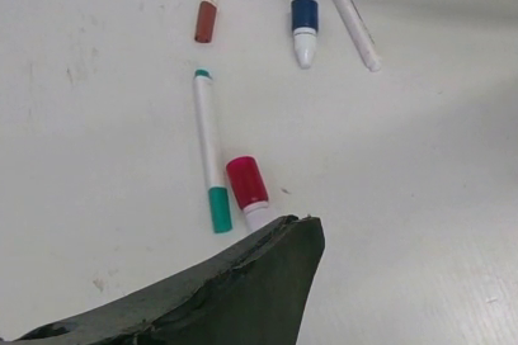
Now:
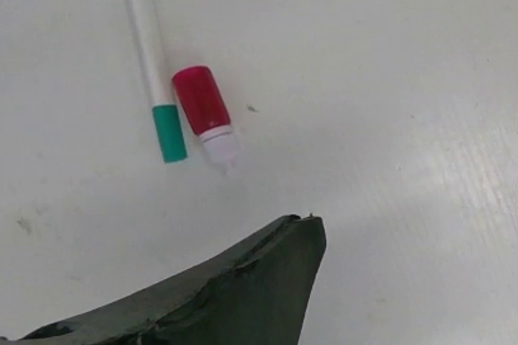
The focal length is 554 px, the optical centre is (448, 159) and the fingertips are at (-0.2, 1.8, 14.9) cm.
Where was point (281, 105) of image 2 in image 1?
[307, 188]
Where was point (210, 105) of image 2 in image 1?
[253, 186]
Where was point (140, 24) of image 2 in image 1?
[205, 127]
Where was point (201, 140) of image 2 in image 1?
[244, 212]
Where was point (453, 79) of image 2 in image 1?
[445, 165]
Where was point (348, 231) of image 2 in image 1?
[358, 292]
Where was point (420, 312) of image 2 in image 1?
out of view
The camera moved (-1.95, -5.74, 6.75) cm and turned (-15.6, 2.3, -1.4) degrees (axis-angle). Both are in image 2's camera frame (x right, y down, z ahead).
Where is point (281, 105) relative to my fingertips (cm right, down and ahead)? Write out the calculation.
In image 1: (307, 188)
Lens distortion: small
Corrected for the turn = (307, 188) rotated by (15.6, -2.3, 1.4) degrees = (280, 31)
Parallax in y = 31 − 105 = -74 px
Pixels from centre = 31 − 159 = -128 px
Depth = (focal length × move down − pixels from centre × move ahead) ÷ parallax = (554 × (-5.74) − (-128) × 6.75) ÷ (-74) = (-3179.96 − (-864)) ÷ (-74) = -2315.96 ÷ (-74) = 31.3 cm
Right of the camera = (x − centre x) × depth ÷ focal length = (281 − 448) × 31.3 ÷ 554 = -9.4 cm
Down from the camera = (y − centre y) × depth ÷ focal length = (105 − 159) × 31.3 ÷ 554 = -3.1 cm
Offset = (right, down, depth) − fingertips = (-9.4, -3.1, 31.3) − (-0.2, 1.8, 14.9) = (-9.2, -4.9, 16.4) cm
Would closing now pinch that exact spot? no
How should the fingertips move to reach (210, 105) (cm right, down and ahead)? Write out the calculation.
In image 1: (253, 186)
Lens distortion: small
Corrected for the turn = (253, 186) rotated by (15.6, -2.3, 1.4) degrees = (223, 27)
Parallax in y = 27 − 105 = -78 px
Pixels from centre = 27 − 159 = -132 px
Depth = (focal length × move down − pixels from centre × move ahead) ÷ parallax = (554 × (-5.74) − (-132) × 6.75) ÷ (-78) = (-3179.96 − (-891)) ÷ (-78) = -2288.96 ÷ (-78) = 29.3 cm
Right of the camera ≈ -12.8 cm
Down from the camera ≈ -2.9 cm
Offset = (right, down, depth) − fingertips = (-12.8, -2.9, 29.3) − (-0.2, 1.8, 14.9) = (-12.6, -4.7, 14.4) cm
Would closing now pinch that exact spot? no
